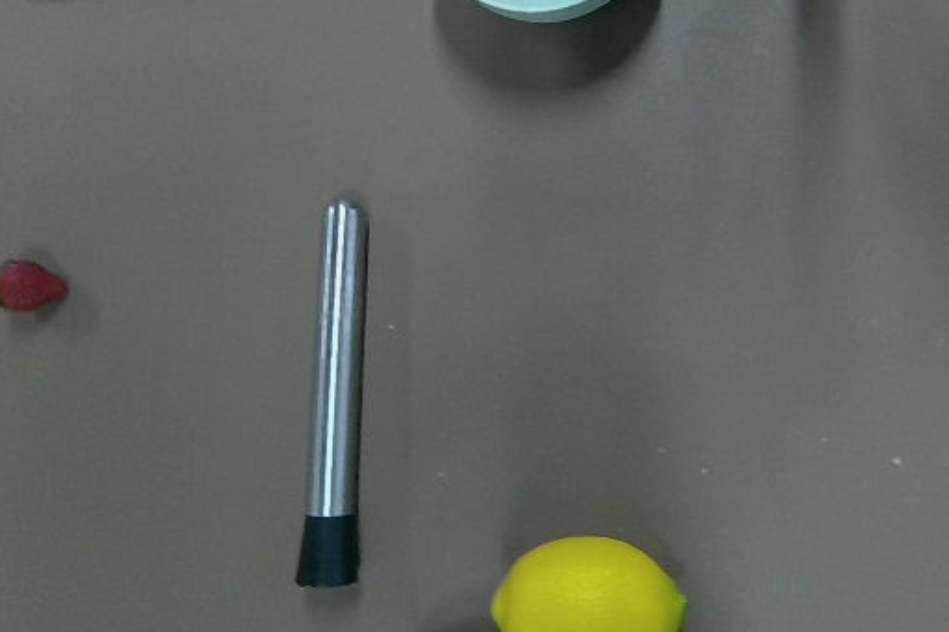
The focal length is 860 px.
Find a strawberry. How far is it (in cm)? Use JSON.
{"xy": [25, 285], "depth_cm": 49.5}
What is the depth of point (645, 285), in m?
0.47
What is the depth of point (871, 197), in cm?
46.1
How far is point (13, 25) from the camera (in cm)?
55.4
